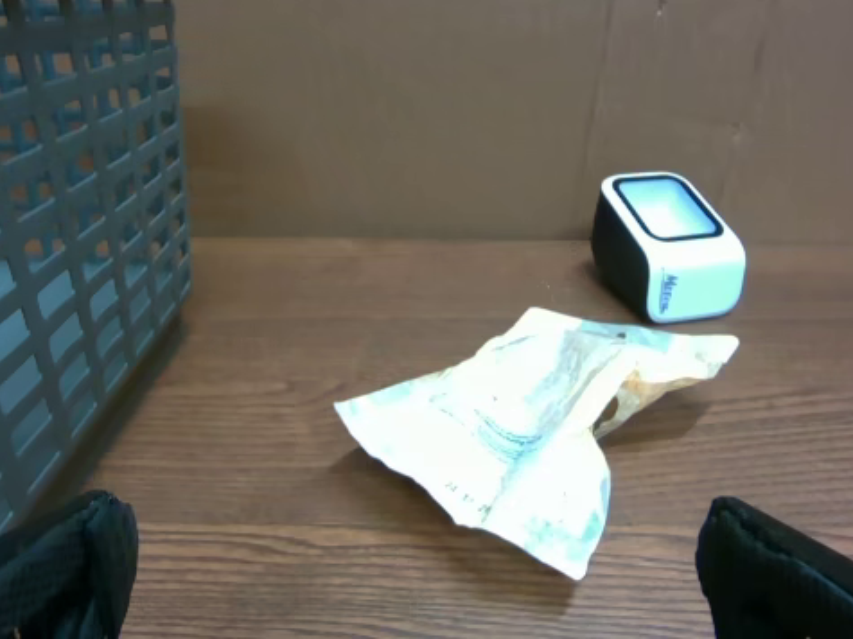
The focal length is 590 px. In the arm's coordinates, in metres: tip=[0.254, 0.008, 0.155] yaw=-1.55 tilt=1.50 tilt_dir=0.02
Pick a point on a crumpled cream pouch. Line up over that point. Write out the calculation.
Crumpled cream pouch: pixel (527, 426)
Where the gripper would land: below the image
Error right in the image ≈ 0.066 m
Error up in the image ≈ 0.174 m
Image right, in the arm's axes = (cos(yaw), sin(yaw)) = (cos(-1.55), sin(-1.55)) = (0.021, -1.000)
Image up, in the arm's axes = (-sin(yaw), cos(yaw)) = (1.000, 0.021)
Move = error right * image right + error up * image up = 0.066 * (0.021, -1.000) + 0.174 * (1.000, 0.021) = (0.175, -0.062) m
New position = tip + move = (0.254, 0.008) + (0.175, -0.062) = (0.429, -0.054) m
Length of the move = sqrt(0.175^2 + (-0.062)^2) = 0.186 m
Lined up before moving (within 0.02 m)? 0.186 >= 0.02, so no
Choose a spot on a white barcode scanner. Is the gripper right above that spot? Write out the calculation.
White barcode scanner: pixel (667, 248)
Where the gripper would land: below the image
Error right in the image ≈ 0.202 m
Error up in the image ≈ 0.353 m
Image right, in the arm's axes = (cos(yaw), sin(yaw)) = (cos(-1.55), sin(-1.55)) = (0.021, -1.000)
Image up, in the arm's axes = (-sin(yaw), cos(yaw)) = (1.000, 0.021)
Move = error right * image right + error up * image up = 0.202 * (0.021, -1.000) + 0.353 * (1.000, 0.021) = (0.357, -0.195) m
New position = tip + move = (0.254, 0.008) + (0.357, -0.195) = (0.611, -0.187) m
Length of the move = sqrt(0.357^2 + (-0.195)^2) = 0.407 m
Lined up (within 0.02 m)? 0.407 >= 0.02, so no
